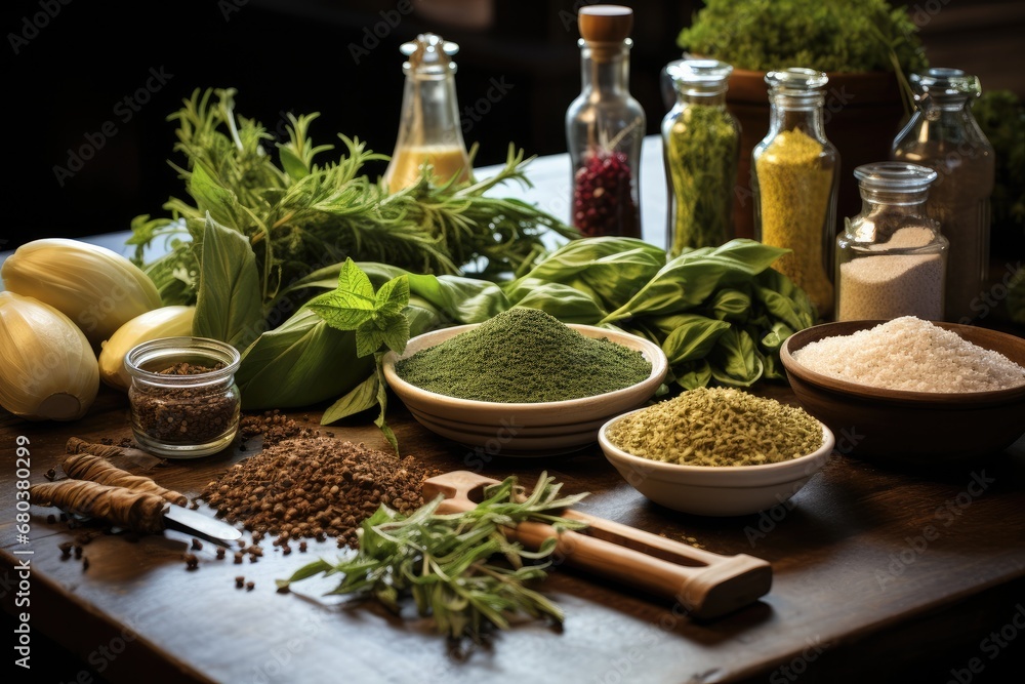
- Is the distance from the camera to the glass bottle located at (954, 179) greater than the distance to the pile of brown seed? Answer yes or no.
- yes
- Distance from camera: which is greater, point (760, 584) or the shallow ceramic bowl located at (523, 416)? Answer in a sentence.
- I'd go with the shallow ceramic bowl located at (523, 416).
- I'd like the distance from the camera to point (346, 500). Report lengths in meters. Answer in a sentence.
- It's roughly 0.881 m from the lens.
